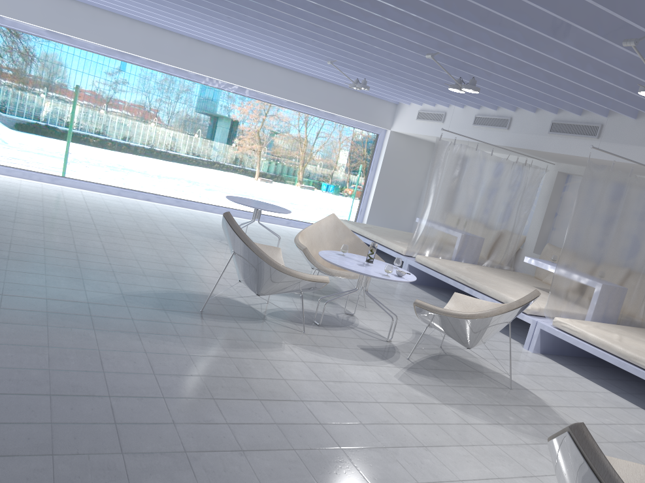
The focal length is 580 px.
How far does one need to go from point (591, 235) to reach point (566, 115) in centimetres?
195

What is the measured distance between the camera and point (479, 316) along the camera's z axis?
3.98 m

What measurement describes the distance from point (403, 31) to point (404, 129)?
4.75 meters

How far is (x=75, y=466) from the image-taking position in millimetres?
2119

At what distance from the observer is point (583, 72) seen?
5.06m

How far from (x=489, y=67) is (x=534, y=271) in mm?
3624

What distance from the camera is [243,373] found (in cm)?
331

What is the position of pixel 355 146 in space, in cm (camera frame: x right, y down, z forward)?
(68, -194, 1184)

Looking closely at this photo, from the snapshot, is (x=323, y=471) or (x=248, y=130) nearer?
(x=323, y=471)

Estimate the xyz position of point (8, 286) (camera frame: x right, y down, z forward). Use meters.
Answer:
(-2.03, 0.29, 3.76)

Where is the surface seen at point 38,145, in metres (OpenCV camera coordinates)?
(-4.58, -1.55, 9.36)

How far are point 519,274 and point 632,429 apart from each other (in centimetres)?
393

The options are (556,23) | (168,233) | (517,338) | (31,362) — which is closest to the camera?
(31,362)

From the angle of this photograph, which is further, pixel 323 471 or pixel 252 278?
pixel 252 278

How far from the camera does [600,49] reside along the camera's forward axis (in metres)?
4.14

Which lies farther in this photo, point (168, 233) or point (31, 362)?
point (168, 233)

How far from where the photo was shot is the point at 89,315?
142 inches

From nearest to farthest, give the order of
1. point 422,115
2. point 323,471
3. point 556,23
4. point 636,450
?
point 323,471, point 636,450, point 556,23, point 422,115

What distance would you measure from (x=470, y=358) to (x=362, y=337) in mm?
942

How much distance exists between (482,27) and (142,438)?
3.45 metres

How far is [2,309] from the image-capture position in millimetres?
3361

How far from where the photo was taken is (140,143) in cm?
1003

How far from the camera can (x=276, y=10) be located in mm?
5210
